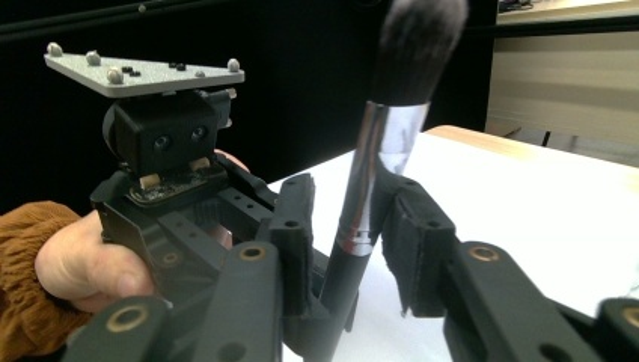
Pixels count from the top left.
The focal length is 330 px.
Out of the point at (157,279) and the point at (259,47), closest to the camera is the point at (157,279).
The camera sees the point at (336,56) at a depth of 1.203 m.
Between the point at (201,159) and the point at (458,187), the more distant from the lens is the point at (458,187).
